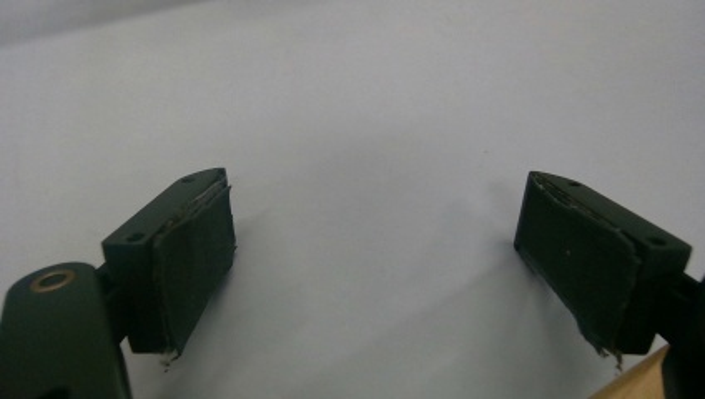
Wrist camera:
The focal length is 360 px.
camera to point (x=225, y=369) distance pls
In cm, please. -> Around 8.6 cm.
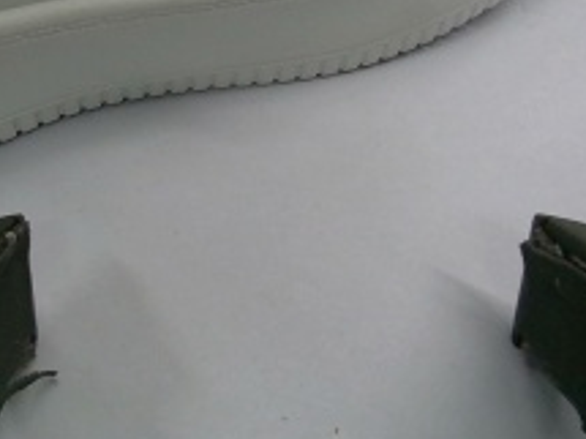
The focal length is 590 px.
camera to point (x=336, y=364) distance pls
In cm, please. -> Around 10.2 cm.
